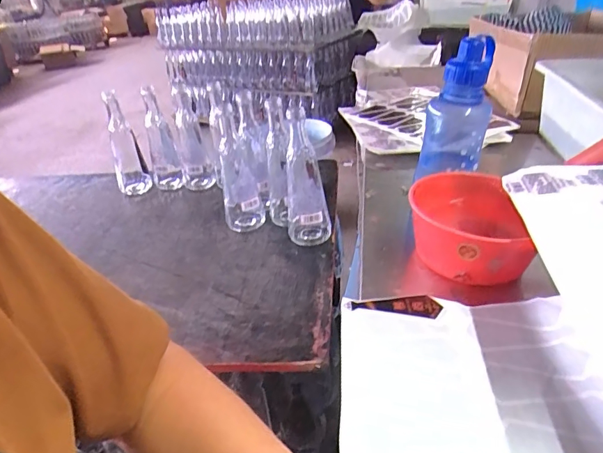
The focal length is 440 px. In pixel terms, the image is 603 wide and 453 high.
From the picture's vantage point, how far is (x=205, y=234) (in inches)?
30.44

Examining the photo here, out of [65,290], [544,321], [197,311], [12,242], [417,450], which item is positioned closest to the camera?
[12,242]

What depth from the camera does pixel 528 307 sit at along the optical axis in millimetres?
509

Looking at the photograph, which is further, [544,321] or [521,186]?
[521,186]

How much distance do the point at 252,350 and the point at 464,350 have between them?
0.241 m

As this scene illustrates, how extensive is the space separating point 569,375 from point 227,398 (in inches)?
13.23

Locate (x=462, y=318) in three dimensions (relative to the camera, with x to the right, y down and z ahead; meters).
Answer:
(0.180, 0.102, 0.496)

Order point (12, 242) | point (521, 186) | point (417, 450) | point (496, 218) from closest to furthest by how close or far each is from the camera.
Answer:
point (12, 242), point (417, 450), point (521, 186), point (496, 218)

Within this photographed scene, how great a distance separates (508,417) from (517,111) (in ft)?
3.165

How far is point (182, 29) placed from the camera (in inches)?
101.90

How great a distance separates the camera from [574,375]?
1.391 feet

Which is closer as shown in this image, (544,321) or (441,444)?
(441,444)

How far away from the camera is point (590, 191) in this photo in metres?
0.516

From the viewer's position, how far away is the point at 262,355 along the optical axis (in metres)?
0.526

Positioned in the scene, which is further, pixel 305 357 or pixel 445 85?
pixel 445 85

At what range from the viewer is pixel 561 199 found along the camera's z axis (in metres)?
0.510

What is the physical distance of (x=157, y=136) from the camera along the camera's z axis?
927 millimetres

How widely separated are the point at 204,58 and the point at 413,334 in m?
2.390

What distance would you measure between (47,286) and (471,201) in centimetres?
57.1

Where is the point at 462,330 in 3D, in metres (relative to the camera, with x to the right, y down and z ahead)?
(0.174, 0.112, 0.480)

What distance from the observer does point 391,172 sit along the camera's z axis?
83.4 cm

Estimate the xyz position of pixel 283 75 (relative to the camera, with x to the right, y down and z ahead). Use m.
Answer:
(-0.096, -0.812, 2.395)

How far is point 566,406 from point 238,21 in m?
2.535
